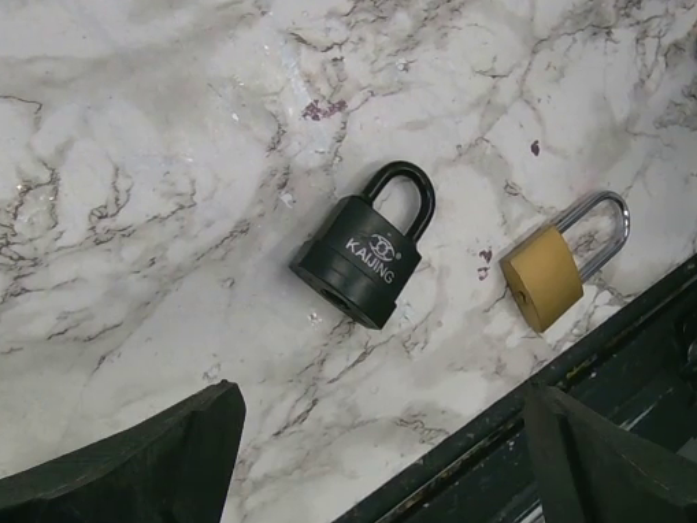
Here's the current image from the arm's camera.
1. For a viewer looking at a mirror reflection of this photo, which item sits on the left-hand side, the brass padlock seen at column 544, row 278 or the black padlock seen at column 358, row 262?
The brass padlock
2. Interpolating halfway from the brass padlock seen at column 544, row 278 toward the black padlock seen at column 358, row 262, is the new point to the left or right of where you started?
Left
